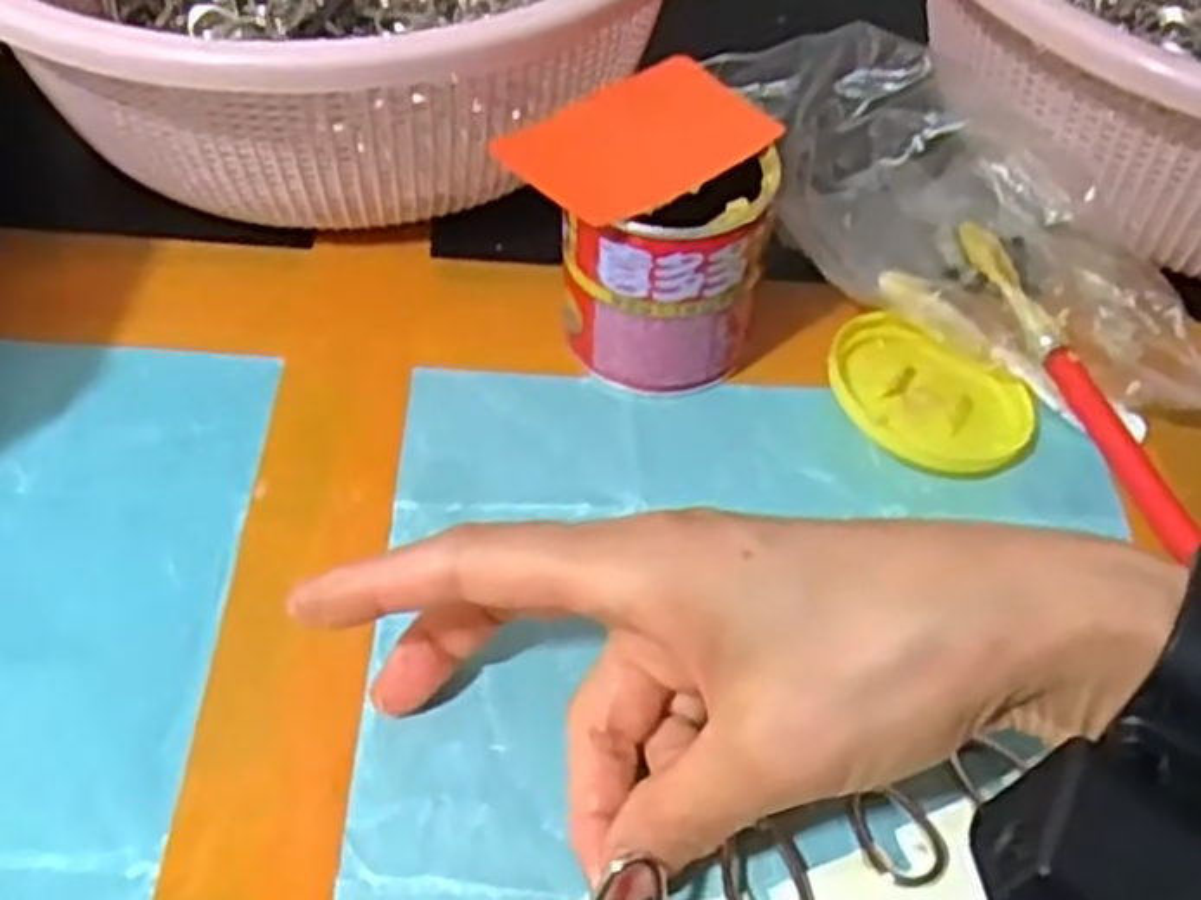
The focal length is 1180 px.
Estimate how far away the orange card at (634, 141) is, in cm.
36.1
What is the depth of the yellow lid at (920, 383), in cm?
38.1
